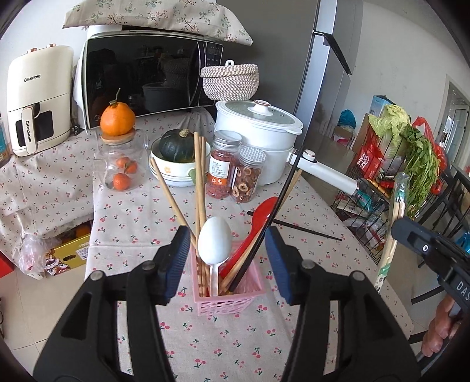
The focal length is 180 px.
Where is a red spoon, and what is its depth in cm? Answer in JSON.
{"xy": [258, 217], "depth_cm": 21.0}
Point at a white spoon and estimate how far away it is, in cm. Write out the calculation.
Position in the image: (214, 241)
Edge pixels: (199, 256), (228, 256)
Apparent span = 228 - 199 = 29 px
Real span: about 2.6 cm
Depth = focal length * real span / apparent span = 180 * 2.6 / 29 = 16.1 cm
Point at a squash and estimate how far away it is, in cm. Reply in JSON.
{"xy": [176, 159], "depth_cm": 39.7}
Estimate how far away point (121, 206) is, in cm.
34.0
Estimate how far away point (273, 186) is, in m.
0.496
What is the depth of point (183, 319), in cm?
20.1
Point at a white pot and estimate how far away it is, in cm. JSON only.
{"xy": [258, 138], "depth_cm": 38.0}
